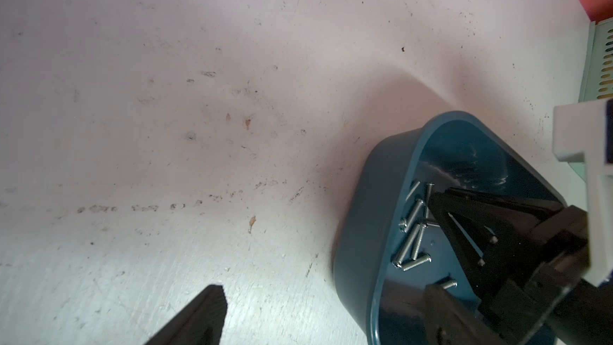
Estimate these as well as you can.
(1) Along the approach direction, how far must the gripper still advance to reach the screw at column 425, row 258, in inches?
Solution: 4 in
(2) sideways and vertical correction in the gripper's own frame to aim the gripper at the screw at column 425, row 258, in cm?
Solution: right: 10 cm, down: 9 cm
